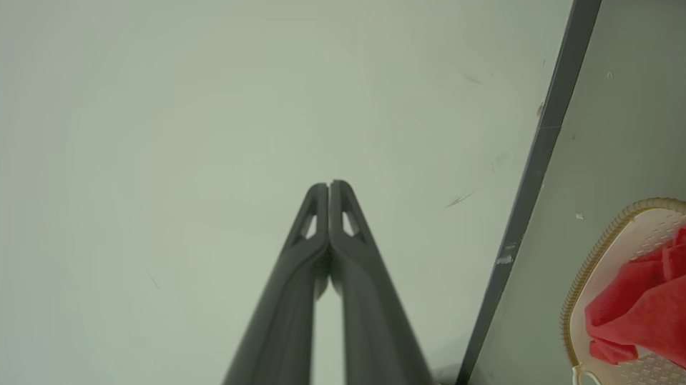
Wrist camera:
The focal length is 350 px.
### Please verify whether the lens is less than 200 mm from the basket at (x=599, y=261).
no

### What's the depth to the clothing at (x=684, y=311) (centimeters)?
34.2 cm or so.

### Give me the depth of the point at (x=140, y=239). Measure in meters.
Its depth is about 0.604 m.

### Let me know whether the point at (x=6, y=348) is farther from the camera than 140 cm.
no

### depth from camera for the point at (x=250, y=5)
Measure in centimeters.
46.9 cm.

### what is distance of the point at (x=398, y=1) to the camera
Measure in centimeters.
I'd estimate 51.2 cm.

